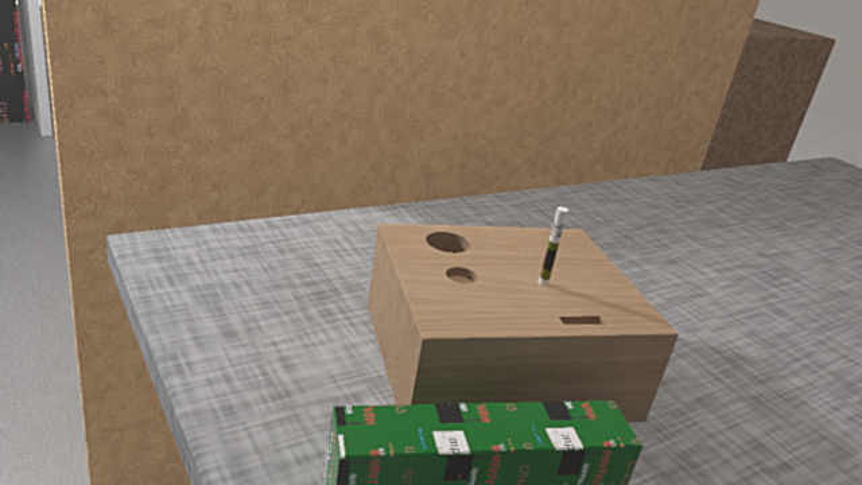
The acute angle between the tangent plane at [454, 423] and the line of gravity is 90 degrees.
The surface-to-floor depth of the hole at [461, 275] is 0.007m.
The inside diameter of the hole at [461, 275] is 0.022m.
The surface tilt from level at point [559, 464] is 90 degrees.
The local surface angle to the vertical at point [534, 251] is 90 degrees.
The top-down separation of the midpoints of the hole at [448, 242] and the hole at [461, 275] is 0.048m.
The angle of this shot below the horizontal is 27 degrees.
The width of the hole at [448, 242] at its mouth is 0.033m.
